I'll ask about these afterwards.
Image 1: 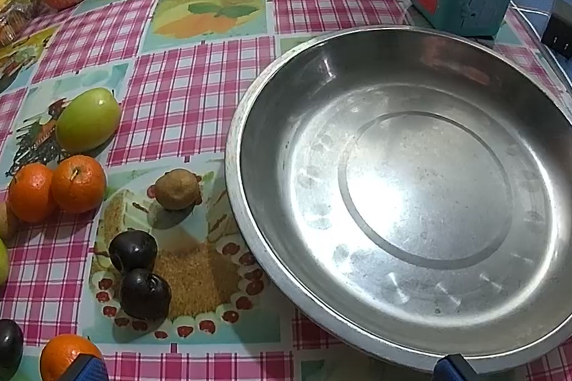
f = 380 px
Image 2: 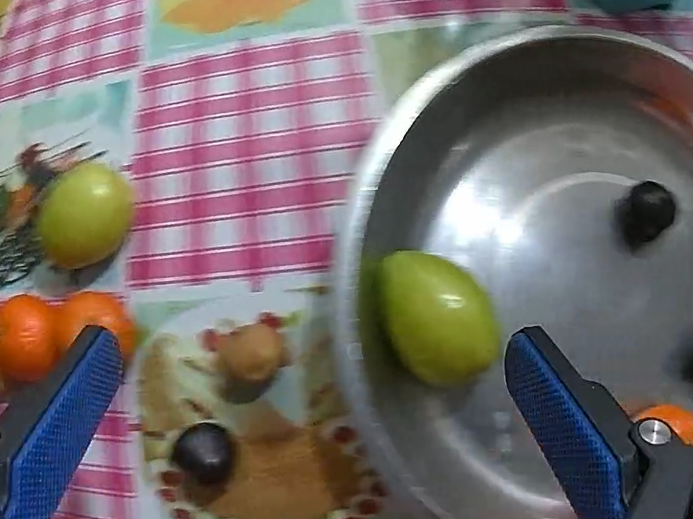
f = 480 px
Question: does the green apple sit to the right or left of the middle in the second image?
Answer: Left.

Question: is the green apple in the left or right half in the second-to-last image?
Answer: Left.

